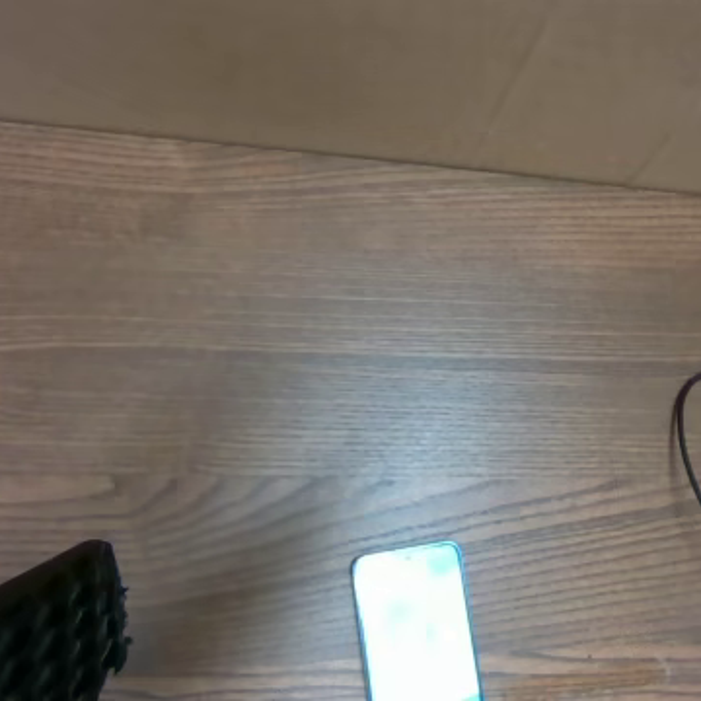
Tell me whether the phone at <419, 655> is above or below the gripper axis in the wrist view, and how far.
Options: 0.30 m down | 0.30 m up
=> 0.30 m down
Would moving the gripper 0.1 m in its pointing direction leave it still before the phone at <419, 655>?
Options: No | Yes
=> Yes
